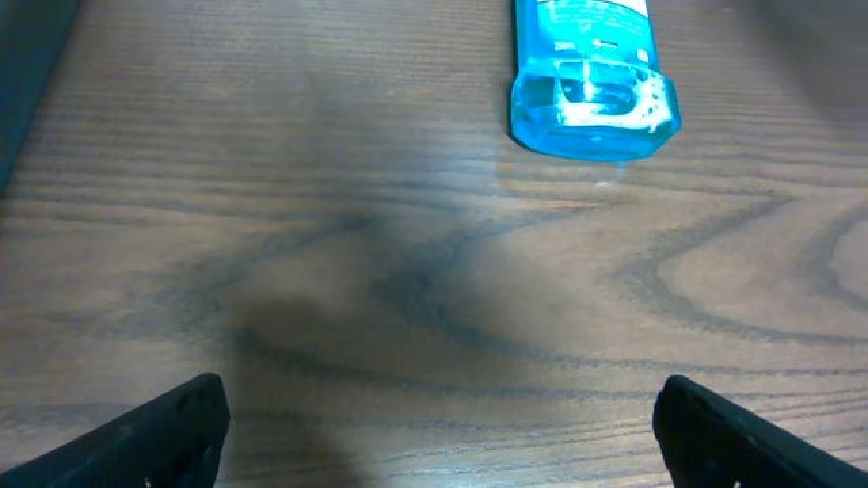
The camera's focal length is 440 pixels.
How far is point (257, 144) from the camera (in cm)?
19.5
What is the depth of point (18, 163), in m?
0.177
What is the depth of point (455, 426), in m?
0.171
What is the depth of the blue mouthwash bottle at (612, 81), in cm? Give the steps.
Physical size: about 7.1 cm
Endpoints: (513, 81), (672, 81)
Size in pixels = 672 - 513 = 159 px
Depth = focal length * physical size / size in pixels = 440 * 7.1 / 159 = 19.6 cm
